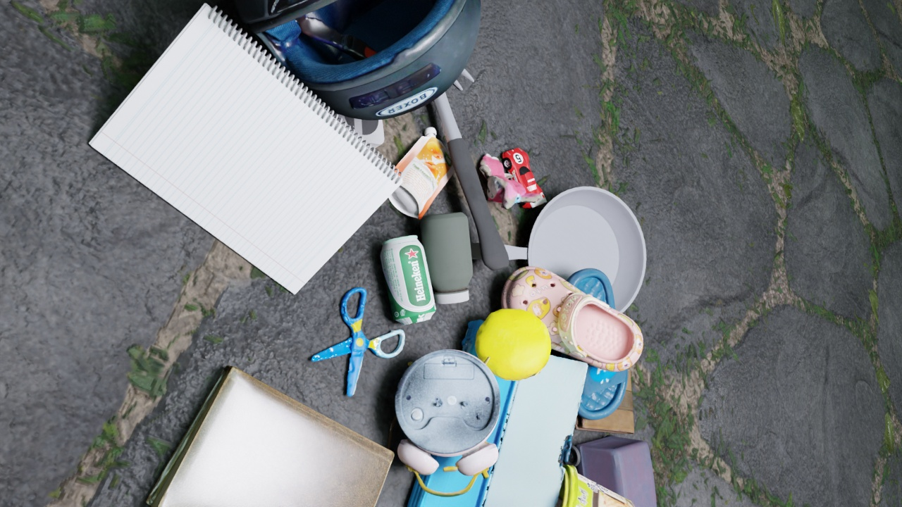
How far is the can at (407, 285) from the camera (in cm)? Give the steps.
Edges: (398, 237), (417, 322)
Real size ~ 10.4 cm
Apparent size = sqrt((417 - 398)**2 + (322 - 237)**2) = 87 px
Focal length ~ 650 px
Depth = focal length * real size / apparent size = 650 * 10.4 / 87 = 77.7 cm
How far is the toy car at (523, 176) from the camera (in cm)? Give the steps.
Edges: (511, 149), (534, 207)
Real size ~ 9.2 cm
Apparent size = sqrt((534 - 511)**2 + (207 - 149)**2) = 62 px
Depth = focal length * real size / apparent size = 650 * 9.2 / 62 = 96.5 cm
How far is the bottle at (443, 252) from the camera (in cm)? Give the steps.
Edges: (443, 214), (453, 303)
Real size ~ 11.2 cm
Apparent size = sqrt((453 - 443)**2 + (303 - 214)**2) = 90 px
Depth = focal length * real size / apparent size = 650 * 11.2 / 90 = 80.9 cm
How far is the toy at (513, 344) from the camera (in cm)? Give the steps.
Edges: (475, 344), (551, 344)
Real size ~ 9.3 cm
Apparent size = 551 - 475 = 76 px
Depth = focal length * real size / apparent size = 650 * 9.3 / 76 = 79.5 cm
